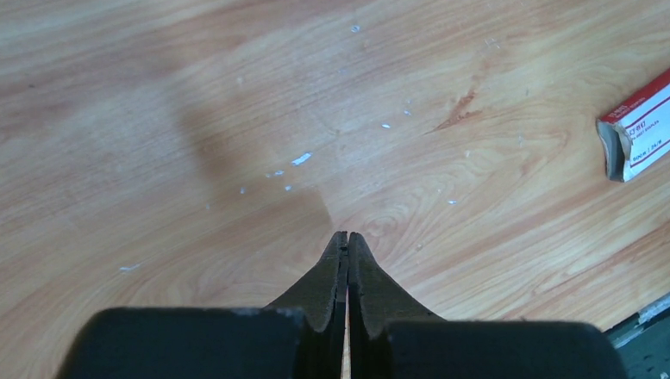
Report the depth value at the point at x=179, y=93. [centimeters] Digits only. 13.2
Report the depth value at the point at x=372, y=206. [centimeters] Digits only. 16.9
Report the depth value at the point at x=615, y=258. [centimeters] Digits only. 23.5
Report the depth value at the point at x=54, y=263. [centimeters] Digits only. 13.8
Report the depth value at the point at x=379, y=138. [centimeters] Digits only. 15.9
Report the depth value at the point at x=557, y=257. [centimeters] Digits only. 21.7
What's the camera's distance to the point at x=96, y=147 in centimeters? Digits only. 13.0
